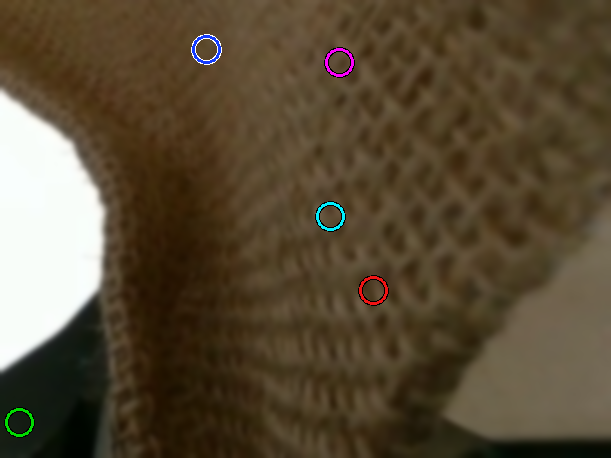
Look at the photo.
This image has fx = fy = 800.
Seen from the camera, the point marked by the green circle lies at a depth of 7.7 cm.
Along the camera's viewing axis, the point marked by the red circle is 6.9 cm out.
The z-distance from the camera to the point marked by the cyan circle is 7.5 cm.
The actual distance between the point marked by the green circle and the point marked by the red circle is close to 3.8 cm.
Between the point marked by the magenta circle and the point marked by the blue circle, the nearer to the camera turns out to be the point marked by the magenta circle.
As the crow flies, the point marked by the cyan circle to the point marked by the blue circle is 4.1 cm.
